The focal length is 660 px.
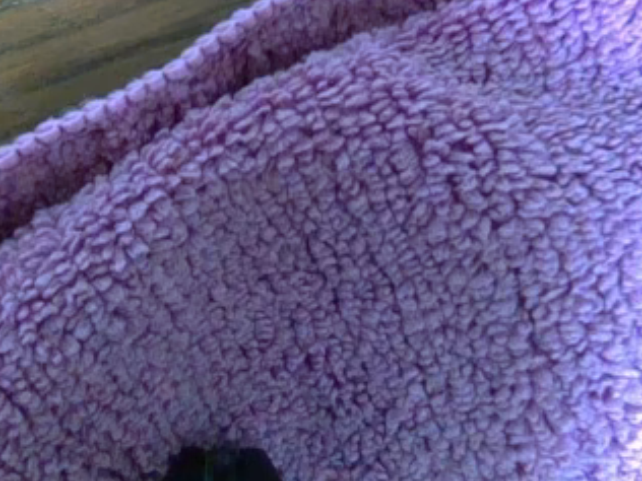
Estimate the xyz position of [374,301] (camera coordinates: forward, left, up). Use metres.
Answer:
(0.082, -0.006, -0.007)

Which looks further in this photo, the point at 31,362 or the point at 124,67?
the point at 124,67

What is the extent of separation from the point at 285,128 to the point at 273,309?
0.022 m

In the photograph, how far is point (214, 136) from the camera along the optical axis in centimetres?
7.8

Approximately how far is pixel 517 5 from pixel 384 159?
2.8cm

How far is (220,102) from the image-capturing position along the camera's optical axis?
0.269 feet

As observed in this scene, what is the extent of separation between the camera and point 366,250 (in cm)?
8.0

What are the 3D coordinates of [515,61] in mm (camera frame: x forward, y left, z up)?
(88, -24, 23)

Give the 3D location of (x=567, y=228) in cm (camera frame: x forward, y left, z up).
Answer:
(8.0, -2.7, 0.1)

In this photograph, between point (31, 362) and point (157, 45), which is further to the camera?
point (157, 45)

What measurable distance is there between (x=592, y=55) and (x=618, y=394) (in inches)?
1.64

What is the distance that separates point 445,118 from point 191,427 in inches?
1.92

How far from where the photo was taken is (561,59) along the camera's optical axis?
8.9 cm

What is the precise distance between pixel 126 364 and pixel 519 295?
0.047 meters

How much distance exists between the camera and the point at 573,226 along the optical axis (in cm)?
8.0

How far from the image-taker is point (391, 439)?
0.085 meters

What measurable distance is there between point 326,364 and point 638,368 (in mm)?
36

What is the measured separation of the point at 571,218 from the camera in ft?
0.263

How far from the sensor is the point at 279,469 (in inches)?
3.37

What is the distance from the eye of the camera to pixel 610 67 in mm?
89
